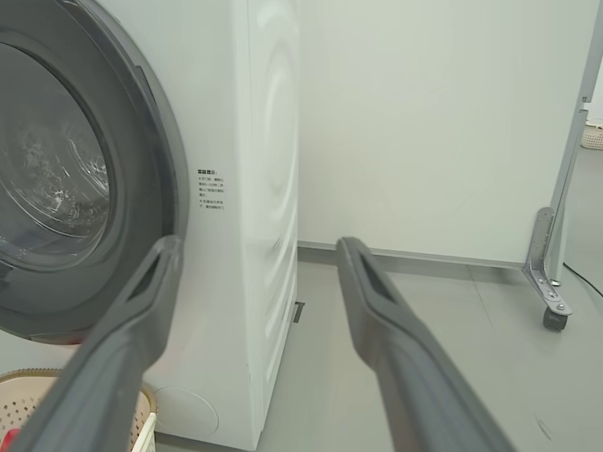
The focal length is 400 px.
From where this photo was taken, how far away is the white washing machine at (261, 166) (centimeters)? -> 51 centimeters
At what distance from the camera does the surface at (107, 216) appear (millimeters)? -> 487 millimeters
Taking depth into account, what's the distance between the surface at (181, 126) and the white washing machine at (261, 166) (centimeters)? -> 12 centimeters
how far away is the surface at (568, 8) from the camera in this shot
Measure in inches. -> 34 inches
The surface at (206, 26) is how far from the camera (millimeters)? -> 374 millimeters
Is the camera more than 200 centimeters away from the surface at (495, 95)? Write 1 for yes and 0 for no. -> 0
